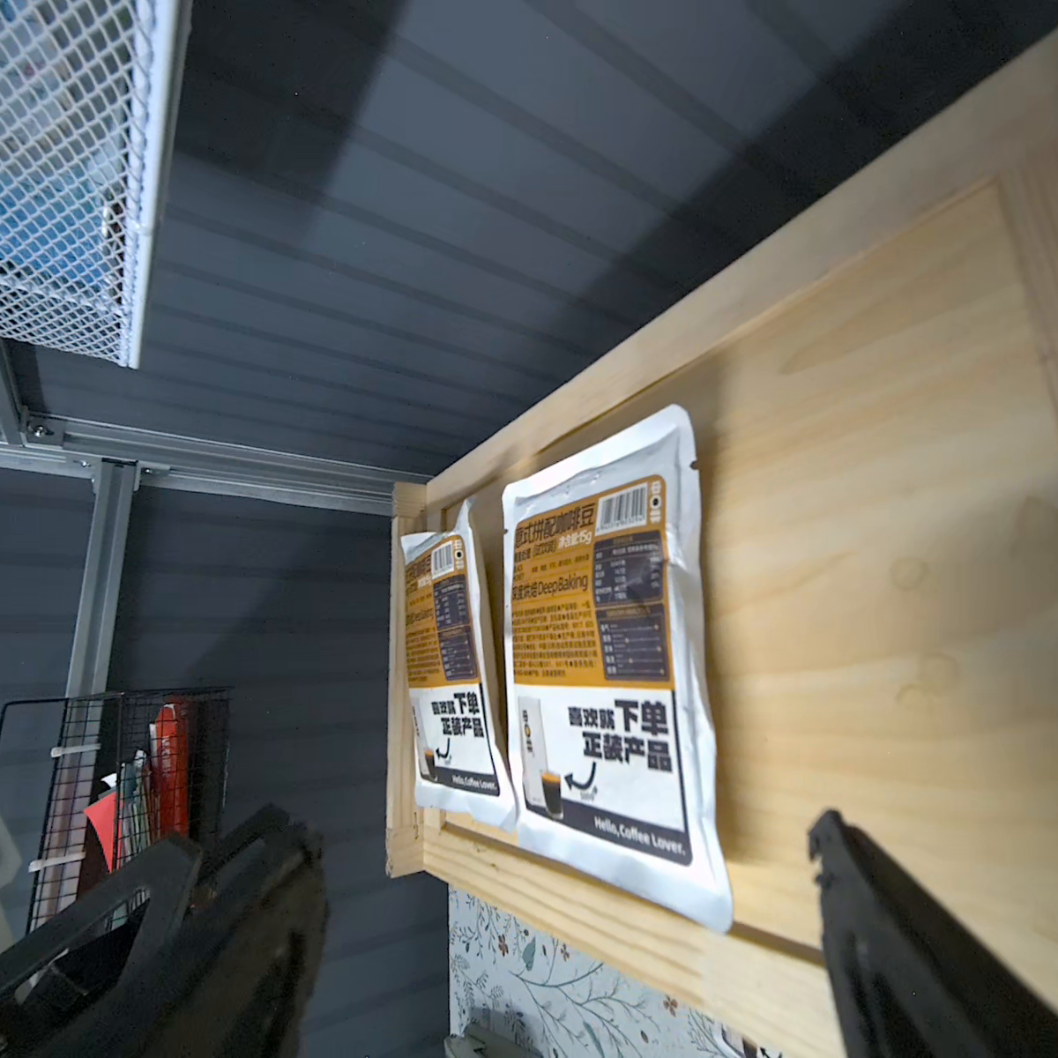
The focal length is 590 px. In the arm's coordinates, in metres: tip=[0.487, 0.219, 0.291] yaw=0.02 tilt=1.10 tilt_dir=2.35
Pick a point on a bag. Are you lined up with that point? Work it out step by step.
Bag: at (612, 765)
Going straight down, the gripper lands at: (821, 805)
Offset right in the picture ~ -0.059 m
Offset up in the picture ~ 0.002 m
Picture right, in the arm's axes = (cos(yaw), sin(yaw)) = (cos(0.02), sin(0.02)) = (1.000, 0.020)
Picture up, in the arm's axes = (-sin(yaw), cos(yaw)) = (-0.020, 1.000)
Move = offset right * picture right + offset up * picture up = -0.059 * (1.000, 0.020) + 0.002 * (-0.020, 1.000) = (-0.059, 0.001) m
New position = tip + move = (0.487, 0.219) + (-0.059, 0.001) = (0.428, 0.220) m
Distance to move = sqrt((-0.059)**2 + 0.001**2) = 0.059 m
Lined up (within 0.02 m)? 0.059 >= 0.02, so no
